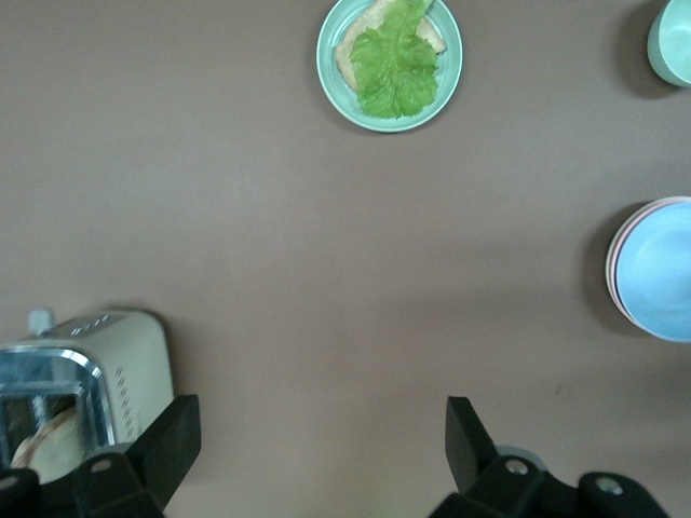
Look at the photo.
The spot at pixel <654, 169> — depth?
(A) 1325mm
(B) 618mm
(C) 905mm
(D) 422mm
B
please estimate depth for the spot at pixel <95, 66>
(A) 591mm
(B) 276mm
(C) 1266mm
A
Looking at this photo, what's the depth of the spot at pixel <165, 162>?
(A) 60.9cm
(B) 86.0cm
A
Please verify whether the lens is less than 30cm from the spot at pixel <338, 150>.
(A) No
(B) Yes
A
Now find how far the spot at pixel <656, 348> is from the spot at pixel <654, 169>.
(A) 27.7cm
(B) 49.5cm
A
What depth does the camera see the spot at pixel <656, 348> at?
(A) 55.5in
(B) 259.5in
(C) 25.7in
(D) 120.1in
C
